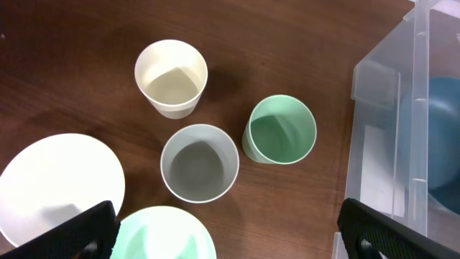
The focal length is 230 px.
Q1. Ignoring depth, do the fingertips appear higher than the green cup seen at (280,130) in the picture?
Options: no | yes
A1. no

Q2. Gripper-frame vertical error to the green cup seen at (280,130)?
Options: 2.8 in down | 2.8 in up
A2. 2.8 in down

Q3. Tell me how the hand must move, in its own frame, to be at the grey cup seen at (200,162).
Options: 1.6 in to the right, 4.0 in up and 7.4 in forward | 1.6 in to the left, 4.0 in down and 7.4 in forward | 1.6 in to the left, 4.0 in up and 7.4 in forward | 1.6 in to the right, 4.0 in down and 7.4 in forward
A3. 1.6 in to the left, 4.0 in down and 7.4 in forward

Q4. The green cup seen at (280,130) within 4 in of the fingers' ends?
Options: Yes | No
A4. No

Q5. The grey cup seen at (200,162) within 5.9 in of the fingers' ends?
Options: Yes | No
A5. No

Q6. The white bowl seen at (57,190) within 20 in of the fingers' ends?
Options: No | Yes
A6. Yes

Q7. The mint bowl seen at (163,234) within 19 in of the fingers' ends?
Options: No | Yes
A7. Yes

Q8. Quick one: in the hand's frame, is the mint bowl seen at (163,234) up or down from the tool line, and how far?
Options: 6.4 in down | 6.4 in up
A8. 6.4 in down

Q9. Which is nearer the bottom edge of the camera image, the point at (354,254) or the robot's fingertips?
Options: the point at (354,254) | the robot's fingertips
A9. the point at (354,254)

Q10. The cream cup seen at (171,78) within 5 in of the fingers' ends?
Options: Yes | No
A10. No

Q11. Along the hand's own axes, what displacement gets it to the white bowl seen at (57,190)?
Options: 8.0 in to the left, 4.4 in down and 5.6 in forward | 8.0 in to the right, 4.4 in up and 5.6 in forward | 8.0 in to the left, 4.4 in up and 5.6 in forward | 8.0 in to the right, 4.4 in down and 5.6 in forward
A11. 8.0 in to the left, 4.4 in down and 5.6 in forward

